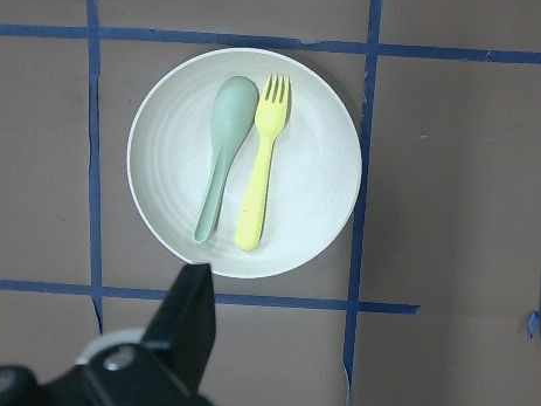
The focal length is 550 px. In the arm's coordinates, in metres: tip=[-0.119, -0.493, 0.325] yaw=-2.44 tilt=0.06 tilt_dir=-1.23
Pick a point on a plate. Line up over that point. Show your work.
Plate: at (317, 169)
Where the gripper would land: (351, 134)
Error right in the image ≈ -0.031 m
Error up in the image ≈ -0.032 m
Image right, in the arm's axes = (cos(yaw), sin(yaw)) = (cos(-2.44), sin(-2.44)) = (-0.764, -0.645)
Image up, in the arm's axes = (-sin(yaw), cos(yaw)) = (0.645, -0.764)
Move = error right · image right + error up · image up = -0.031 · (-0.764, -0.645) + (-0.032) · (0.645, -0.764) = (0.003, 0.044) m
Goal = tip + move = (-0.119, -0.493) + (0.003, 0.044) = (-0.116, -0.449) m
Length of the move = √(0.003² + 0.044²) = 0.044 m
Lined up already (within 0.02 m)? 0.044 ≥ 0.02, so no
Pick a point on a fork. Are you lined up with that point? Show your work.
Fork: at (258, 176)
Where the gripper would land: (351, 134)
Error right in the image ≈ -0.081 m
Error up in the image ≈ -0.035 m
Image right, in the arm's axes = (cos(yaw), sin(yaw)) = (cos(-2.44), sin(-2.44)) = (-0.764, -0.645)
Image up, in the arm's axes = (-sin(yaw), cos(yaw)) = (0.645, -0.764)
Move = error right · image right + error up · image up = -0.081 · (-0.764, -0.645) + (-0.035) · (0.645, -0.764) = (0.039, 0.079) m
Goal = tip + move = (-0.119, -0.493) + (0.039, 0.079) = (-0.080, -0.414) m
Length of the move = √(0.039² + 0.079²) = 0.088 m
Lined up (within 0.02 m)? 0.088 ≥ 0.02, so no
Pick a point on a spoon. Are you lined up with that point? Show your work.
Spoon: at (226, 146)
Where the gripper would land: (351, 134)
Error right in the image ≈ -0.108 m
Error up in the image ≈ -0.008 m
Image right, in the arm's axes = (cos(yaw), sin(yaw)) = (cos(-2.44), sin(-2.44)) = (-0.764, -0.645)
Image up, in the arm's axes = (-sin(yaw), cos(yaw)) = (0.645, -0.764)
Move = error right · image right + error up · image up = -0.108 · (-0.764, -0.645) + (-0.008) · (0.645, -0.764) = (0.077, 0.076) m
Goal = tip + move = (-0.119, -0.493) + (0.077, 0.076) = (-0.042, -0.417) m
Length of the move = √(0.077² + 0.076²) = 0.108 m
Lined up (within 0.02 m)? 0.108 ≥ 0.02, so no
